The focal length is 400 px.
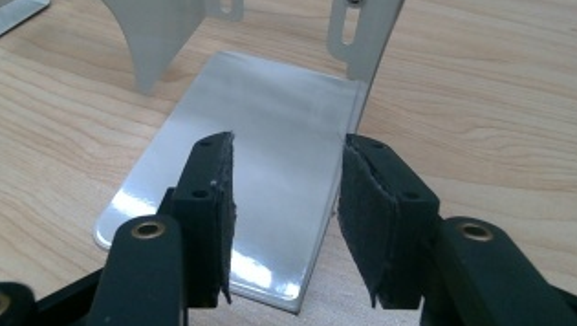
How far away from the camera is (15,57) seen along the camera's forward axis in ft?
0.718

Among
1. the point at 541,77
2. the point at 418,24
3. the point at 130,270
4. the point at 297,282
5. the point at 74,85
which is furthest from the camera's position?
the point at 418,24

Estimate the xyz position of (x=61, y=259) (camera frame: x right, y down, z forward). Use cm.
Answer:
(-8.5, 3.6, 14.2)

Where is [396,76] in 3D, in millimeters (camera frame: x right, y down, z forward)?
(62, -50, 233)

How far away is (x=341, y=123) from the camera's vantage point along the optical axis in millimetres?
203

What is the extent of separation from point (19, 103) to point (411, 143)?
0.656 feet

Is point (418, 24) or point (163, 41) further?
point (418, 24)

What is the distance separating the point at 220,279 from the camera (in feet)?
0.256

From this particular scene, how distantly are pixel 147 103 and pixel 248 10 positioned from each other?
11.3 centimetres

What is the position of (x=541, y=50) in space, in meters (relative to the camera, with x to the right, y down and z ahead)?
(0.160, -0.072, 0.263)

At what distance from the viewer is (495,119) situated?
215 mm

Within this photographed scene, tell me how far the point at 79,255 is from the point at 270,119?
10.6 cm

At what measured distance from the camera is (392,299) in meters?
0.081

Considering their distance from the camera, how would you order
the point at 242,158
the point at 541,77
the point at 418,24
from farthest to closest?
the point at 418,24 > the point at 541,77 > the point at 242,158

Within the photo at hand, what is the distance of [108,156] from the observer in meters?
0.176

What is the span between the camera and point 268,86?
218 millimetres

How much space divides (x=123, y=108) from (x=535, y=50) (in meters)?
0.253

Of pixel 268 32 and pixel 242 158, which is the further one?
pixel 268 32

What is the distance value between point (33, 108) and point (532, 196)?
0.788 feet

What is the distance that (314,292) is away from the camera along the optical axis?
144 mm

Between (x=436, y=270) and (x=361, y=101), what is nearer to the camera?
(x=436, y=270)

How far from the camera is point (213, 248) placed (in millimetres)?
75
